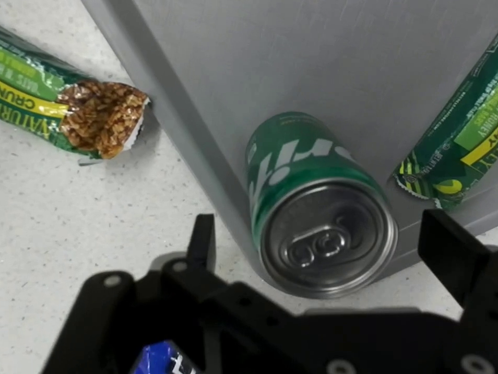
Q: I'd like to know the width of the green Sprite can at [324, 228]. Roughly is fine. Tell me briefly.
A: Edge to edge, the green Sprite can at [324, 228] spans 2in.
